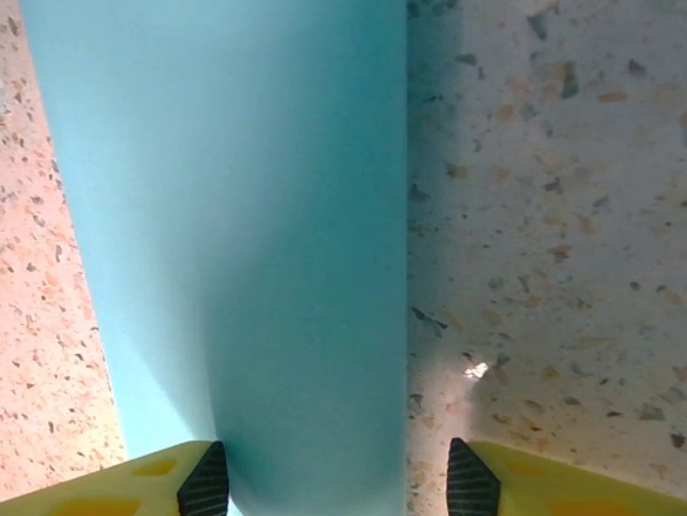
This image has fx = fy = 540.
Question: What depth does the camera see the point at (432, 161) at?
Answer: 3.4 in

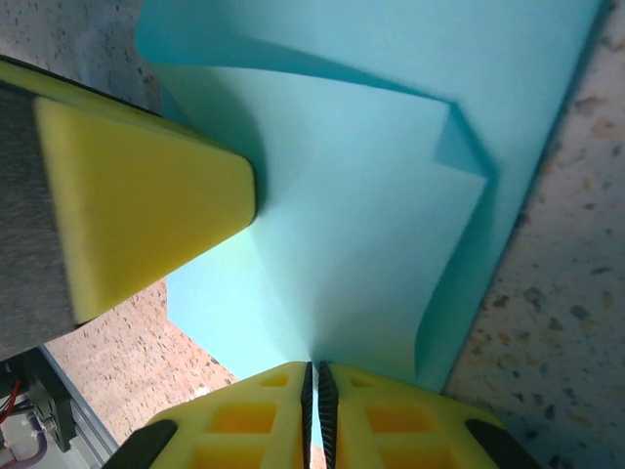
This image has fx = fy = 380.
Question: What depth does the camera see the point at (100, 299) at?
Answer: 2.5 in

